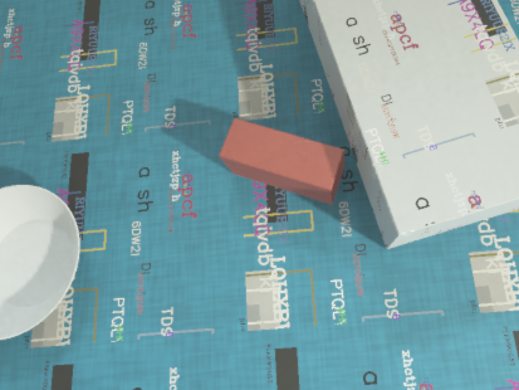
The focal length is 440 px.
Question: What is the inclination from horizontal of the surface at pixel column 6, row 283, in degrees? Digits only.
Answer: 0

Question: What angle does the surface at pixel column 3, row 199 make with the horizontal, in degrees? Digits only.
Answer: 55

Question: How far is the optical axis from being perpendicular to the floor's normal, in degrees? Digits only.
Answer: 73

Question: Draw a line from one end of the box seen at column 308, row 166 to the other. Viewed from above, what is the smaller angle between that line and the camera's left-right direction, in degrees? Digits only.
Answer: 20

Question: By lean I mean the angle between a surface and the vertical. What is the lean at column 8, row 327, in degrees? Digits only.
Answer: 36

